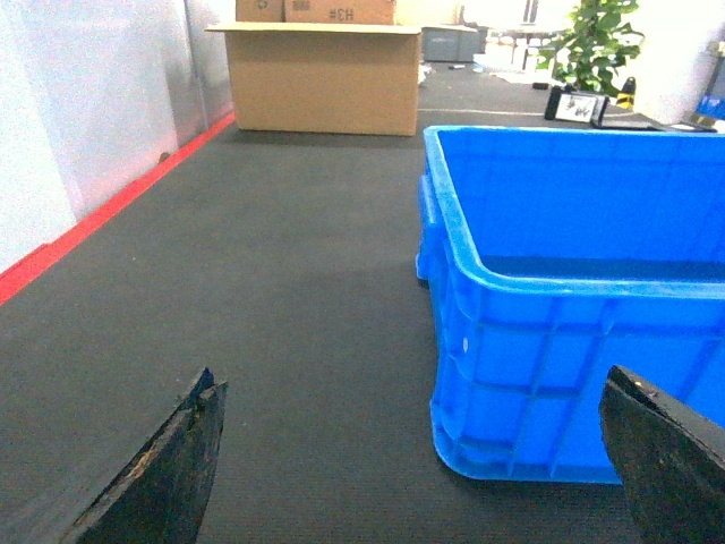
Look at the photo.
### Which is the more distant of the point at (706, 461) and the box at (566, 341)?
Comparing the point at (706, 461) with the box at (566, 341), the object at greater depth is the box at (566, 341).

### what is distance of the point at (218, 398) to the camera
The photo places the point at (218, 398) at a depth of 9.7 cm.

### distance camera the point at (654, 253)
The camera is separated from the point at (654, 253) by 57.2 cm.

### Estimate the true distance between the box at (566, 341) and the point at (638, 472).
A straight line from the box at (566, 341) to the point at (638, 472) would be 17.3 cm long.

### Could you figure out which of the point at (67, 307) and the point at (638, 472) is farther away?
Of the point at (67, 307) and the point at (638, 472), the one with the larger depth is the point at (67, 307).

### What is the depth value of the point at (551, 297)?
The distance between the lens and the point at (551, 297) is 23.7 cm.

